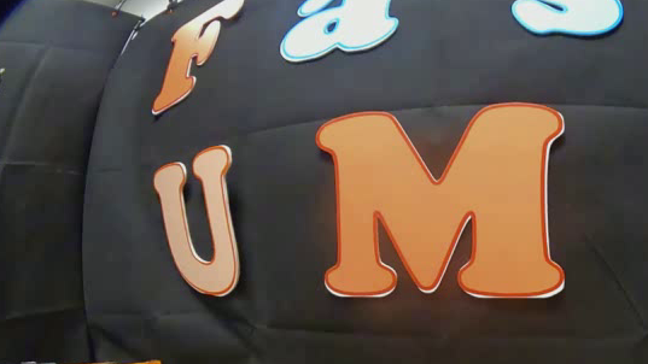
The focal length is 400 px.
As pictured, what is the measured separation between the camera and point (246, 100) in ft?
2.23

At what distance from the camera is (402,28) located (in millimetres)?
567

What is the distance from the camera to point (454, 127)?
519mm

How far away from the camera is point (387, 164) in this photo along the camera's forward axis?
0.55m

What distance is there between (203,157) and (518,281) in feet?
1.91

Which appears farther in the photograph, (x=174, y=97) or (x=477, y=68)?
(x=174, y=97)

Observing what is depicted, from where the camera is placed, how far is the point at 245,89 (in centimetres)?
68.5

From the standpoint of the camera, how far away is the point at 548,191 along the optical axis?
1.488ft

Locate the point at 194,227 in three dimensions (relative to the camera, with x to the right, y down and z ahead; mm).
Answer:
(-249, 79, 718)

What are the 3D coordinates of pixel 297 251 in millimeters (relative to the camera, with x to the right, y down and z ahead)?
(-43, 119, 611)

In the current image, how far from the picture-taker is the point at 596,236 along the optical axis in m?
0.42

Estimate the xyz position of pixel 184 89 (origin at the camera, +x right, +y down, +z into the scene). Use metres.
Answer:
(-0.300, -0.225, 0.751)

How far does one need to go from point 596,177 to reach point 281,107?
1.605ft

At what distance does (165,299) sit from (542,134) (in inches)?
30.24

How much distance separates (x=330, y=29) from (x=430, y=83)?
0.22m

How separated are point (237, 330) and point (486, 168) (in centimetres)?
53.4

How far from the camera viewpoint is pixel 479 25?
0.52 m

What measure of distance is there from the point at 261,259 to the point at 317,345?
7.24 inches

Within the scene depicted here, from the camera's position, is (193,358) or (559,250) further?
(193,358)

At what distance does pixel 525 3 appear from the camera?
483 millimetres

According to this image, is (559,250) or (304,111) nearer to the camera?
(559,250)
